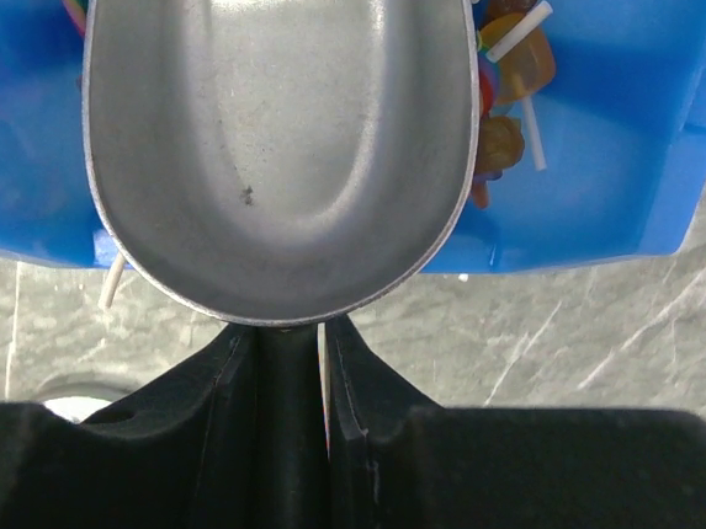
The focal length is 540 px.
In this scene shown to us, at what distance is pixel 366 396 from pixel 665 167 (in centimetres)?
7.5

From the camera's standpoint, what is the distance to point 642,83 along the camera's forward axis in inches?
4.34

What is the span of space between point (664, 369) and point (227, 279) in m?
0.25

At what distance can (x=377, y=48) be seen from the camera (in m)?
0.16

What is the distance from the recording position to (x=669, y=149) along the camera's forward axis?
0.349 feet

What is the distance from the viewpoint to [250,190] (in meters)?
0.15

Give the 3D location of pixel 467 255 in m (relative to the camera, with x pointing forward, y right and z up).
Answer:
(0.174, 0.036, 0.003)

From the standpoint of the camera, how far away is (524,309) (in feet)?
0.85

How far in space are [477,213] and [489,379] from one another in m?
0.13

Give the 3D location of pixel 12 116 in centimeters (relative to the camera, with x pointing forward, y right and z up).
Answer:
(10.4, -7.0, 3.1)

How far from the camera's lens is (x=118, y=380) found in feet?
0.81

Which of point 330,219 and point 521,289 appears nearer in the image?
point 330,219

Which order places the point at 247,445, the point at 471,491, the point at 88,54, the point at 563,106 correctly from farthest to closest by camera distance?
the point at 563,106, the point at 88,54, the point at 247,445, the point at 471,491

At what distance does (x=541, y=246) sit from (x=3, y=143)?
0.13m

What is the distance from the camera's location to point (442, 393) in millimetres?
275

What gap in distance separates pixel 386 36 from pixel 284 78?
32mm

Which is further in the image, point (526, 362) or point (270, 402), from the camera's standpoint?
point (526, 362)

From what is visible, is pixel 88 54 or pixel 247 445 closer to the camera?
pixel 247 445

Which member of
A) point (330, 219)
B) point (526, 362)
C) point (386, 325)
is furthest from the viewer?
point (526, 362)

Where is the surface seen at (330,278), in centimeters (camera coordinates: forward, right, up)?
(14.4, -0.6, -0.4)

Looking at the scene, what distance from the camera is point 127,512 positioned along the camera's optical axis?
4.7 cm

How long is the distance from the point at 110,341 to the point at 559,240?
7.57 inches

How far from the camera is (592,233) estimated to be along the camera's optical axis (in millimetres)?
128
